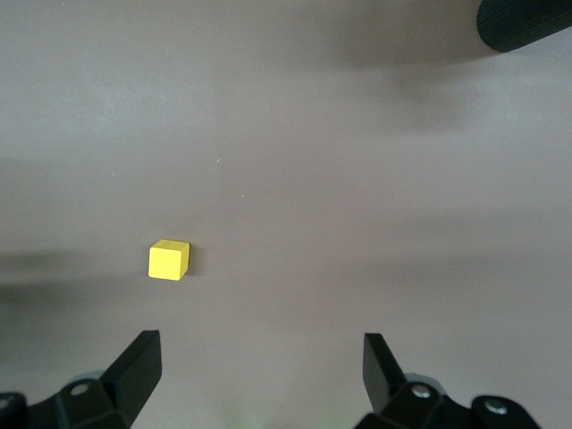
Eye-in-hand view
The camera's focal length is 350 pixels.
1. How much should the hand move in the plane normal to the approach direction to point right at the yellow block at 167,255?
left 6.8 inches, down 1.7 inches
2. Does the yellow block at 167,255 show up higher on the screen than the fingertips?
yes
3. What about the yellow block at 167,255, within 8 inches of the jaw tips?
no
